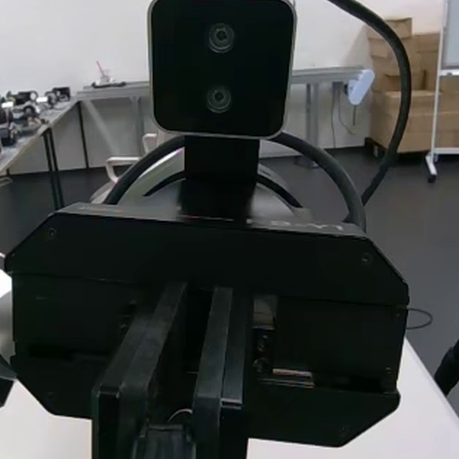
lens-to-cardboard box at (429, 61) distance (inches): 173.1
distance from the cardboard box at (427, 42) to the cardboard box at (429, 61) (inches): 5.5
